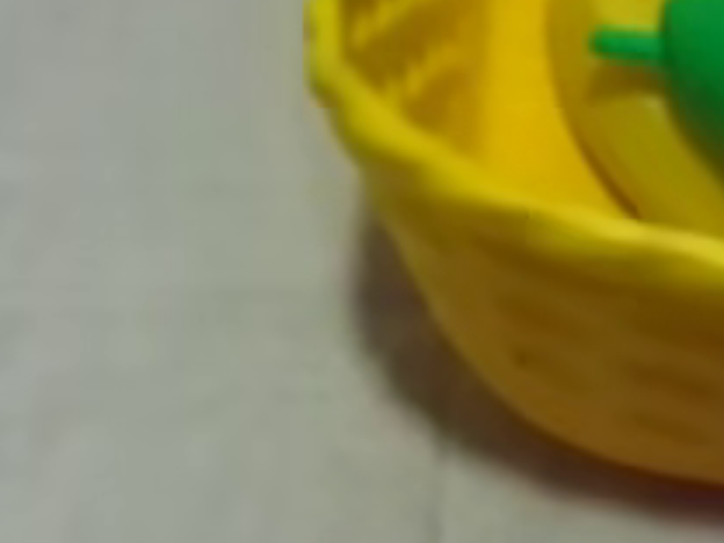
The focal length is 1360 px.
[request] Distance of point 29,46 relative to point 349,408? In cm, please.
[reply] 14.8 cm
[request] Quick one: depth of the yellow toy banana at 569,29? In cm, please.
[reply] 33.4 cm
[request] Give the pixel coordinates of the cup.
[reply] I can't spot any cup.
